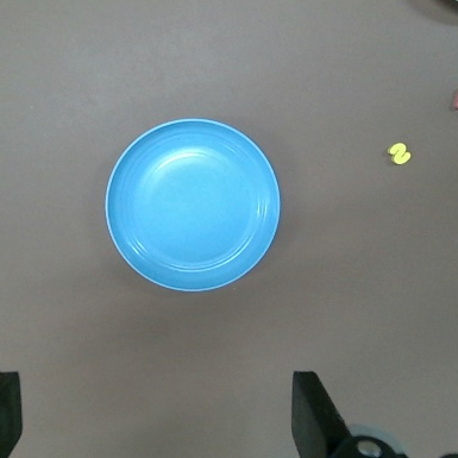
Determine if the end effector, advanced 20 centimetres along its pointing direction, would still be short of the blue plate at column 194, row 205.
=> yes
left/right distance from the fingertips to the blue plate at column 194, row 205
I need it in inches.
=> right: 0.7
